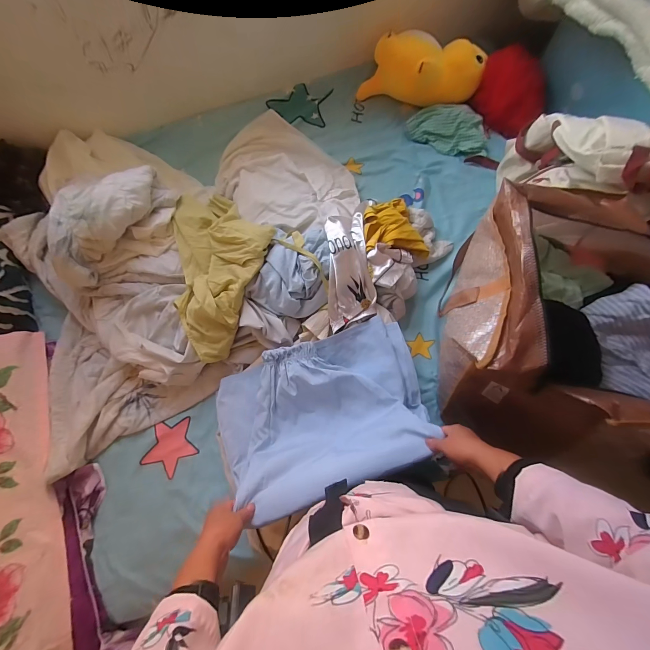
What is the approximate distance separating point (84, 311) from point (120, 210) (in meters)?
0.283

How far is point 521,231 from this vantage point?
499 millimetres

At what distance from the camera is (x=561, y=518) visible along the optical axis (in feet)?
1.004

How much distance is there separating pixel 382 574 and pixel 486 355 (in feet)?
1.193

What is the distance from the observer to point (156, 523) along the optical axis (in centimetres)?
72.4

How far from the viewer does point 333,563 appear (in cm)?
22.7

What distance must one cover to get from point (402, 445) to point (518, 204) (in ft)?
1.472

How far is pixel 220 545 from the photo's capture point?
0.425 m

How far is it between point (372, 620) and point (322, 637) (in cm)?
2.9

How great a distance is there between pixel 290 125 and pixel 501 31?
0.753 metres

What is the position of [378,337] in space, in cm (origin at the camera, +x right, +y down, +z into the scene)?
(12.5, 2.8, 73.4)

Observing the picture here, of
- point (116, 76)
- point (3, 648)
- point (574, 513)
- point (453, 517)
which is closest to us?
point (453, 517)

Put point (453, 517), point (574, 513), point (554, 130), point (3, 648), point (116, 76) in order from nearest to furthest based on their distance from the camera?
point (453, 517) < point (574, 513) < point (3, 648) < point (554, 130) < point (116, 76)

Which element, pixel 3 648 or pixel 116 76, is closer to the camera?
pixel 3 648

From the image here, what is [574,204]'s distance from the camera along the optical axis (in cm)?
55.7

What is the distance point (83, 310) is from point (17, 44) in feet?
2.059

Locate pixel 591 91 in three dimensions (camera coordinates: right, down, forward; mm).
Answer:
(730, -640, 871)

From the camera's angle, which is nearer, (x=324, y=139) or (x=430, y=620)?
(x=430, y=620)

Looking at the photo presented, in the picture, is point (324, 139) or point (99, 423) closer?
point (99, 423)

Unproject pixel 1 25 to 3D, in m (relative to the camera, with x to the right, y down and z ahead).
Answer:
(-0.720, -0.666, 0.707)

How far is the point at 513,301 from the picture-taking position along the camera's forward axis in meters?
0.502

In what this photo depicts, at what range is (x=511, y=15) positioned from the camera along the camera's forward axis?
0.992 m

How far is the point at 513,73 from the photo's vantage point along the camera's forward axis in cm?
92.5
